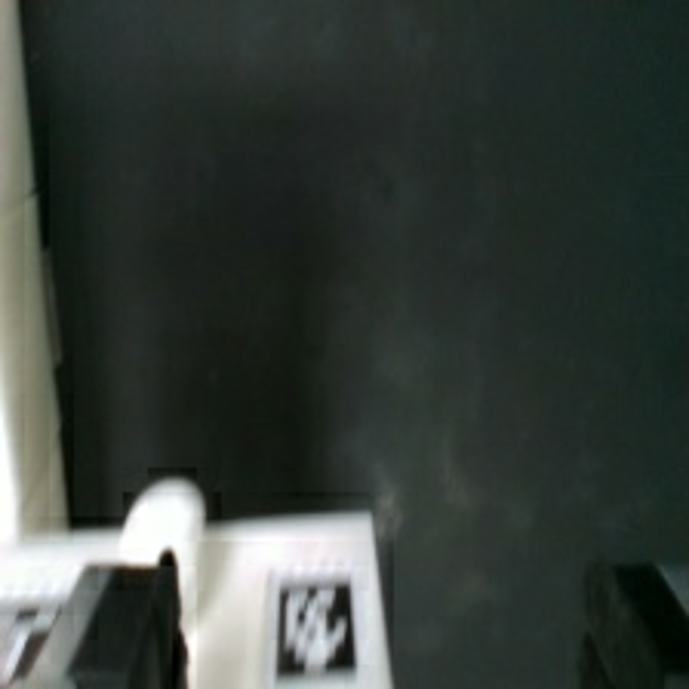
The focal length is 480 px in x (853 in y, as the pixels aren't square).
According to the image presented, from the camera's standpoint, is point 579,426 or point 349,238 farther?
point 579,426

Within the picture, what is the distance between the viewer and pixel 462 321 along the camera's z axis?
19.7cm

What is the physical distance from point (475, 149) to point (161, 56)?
0.374 ft

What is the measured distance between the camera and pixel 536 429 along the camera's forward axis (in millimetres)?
210

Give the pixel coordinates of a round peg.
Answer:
(167, 509)

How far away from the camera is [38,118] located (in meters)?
0.17

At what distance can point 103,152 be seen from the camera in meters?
0.17

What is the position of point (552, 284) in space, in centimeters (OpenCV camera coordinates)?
(8.2, -1.2, 19.7)

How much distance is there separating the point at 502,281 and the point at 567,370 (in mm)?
38

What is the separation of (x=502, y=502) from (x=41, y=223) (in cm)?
19.3

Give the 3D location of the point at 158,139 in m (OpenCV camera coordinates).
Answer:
(-0.068, -0.040, 0.173)

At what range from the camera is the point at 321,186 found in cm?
18.1

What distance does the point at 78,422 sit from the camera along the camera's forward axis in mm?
190

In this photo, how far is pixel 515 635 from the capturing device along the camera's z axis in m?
0.23

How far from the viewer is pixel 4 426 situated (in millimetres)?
155

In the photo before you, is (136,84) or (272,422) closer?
(136,84)

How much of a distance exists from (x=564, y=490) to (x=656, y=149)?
0.09 m

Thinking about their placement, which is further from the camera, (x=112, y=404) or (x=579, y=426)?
(x=579, y=426)
